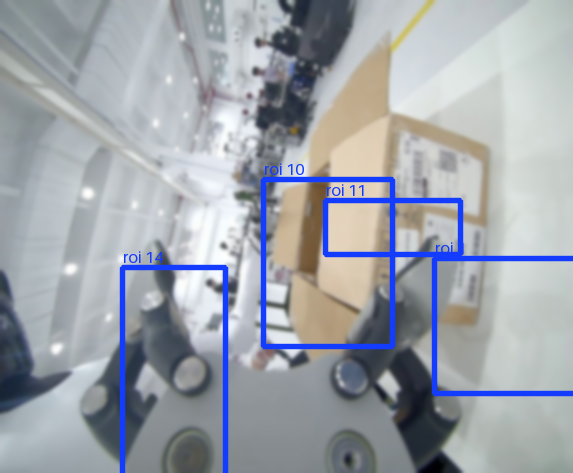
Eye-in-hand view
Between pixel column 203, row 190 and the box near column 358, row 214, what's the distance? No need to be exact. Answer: 25 feet
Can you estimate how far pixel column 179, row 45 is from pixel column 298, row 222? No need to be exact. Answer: 24 feet
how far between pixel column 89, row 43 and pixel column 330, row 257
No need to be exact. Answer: 19 feet
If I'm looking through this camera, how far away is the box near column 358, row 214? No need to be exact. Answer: 1 foot
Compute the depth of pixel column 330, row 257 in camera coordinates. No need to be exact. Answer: 1 foot
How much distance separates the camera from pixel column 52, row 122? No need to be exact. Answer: 11 feet
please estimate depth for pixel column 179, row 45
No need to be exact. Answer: 17 feet
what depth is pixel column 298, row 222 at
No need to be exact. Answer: 2 feet
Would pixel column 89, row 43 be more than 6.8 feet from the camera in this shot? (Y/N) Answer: Y
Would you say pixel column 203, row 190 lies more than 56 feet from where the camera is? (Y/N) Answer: N
